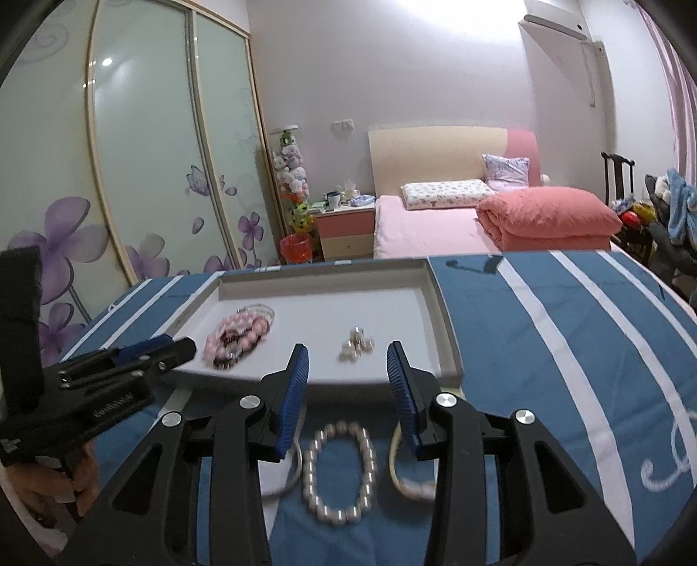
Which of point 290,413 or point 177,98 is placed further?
point 177,98

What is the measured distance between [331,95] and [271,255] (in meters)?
1.438

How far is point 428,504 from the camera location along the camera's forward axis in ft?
0.399

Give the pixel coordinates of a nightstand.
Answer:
(344, 230)

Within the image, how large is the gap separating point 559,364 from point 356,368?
201mm

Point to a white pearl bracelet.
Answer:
[340,469]

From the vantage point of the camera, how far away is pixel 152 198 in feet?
3.159

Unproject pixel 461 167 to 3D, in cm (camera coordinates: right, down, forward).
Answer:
(90.9, -92.4, 188.2)

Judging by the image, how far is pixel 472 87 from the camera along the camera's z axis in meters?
1.600

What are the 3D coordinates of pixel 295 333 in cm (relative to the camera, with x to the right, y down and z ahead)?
(-6.2, 5.8, 30.4)

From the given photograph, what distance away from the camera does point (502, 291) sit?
313 millimetres

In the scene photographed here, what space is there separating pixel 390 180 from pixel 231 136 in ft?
4.168

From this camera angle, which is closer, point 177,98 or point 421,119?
point 177,98

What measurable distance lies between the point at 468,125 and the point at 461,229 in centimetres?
116.3

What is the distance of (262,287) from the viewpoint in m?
0.393

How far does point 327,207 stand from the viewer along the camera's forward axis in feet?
6.677

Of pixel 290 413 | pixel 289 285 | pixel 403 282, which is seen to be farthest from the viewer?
pixel 289 285

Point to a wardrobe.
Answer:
(143, 174)

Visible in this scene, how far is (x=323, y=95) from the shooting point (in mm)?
1814

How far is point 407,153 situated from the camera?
1921 mm

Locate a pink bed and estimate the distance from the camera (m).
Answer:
(435,222), 1.465 m
